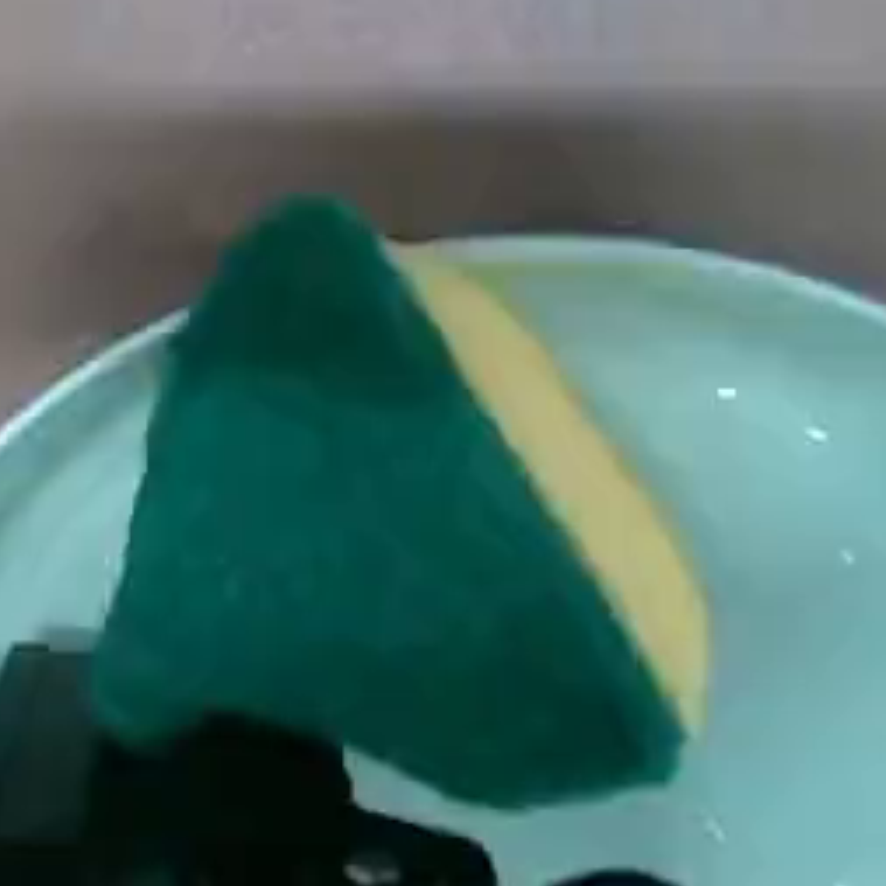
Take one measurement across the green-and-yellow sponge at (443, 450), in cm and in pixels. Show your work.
Actual size ≈ 5.1 cm
Edge pixels: (386, 766), (475, 277)
Size in pixels = √((475 - 386)² + (766 - 277)²) = 497 px
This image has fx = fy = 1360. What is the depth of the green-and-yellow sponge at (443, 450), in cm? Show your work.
Distance from the camera = focal length × actual size / size in pixels = 1360 × 5.1 / 497 = 14.0 cm
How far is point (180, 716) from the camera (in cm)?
12.7
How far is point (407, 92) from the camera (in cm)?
16.2
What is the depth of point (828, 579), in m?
0.159
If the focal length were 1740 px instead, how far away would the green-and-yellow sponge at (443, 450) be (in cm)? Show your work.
Distance from the camera = focal length × actual size / size in pixels = 1740 × 5.1 / 497 = 17.9 cm
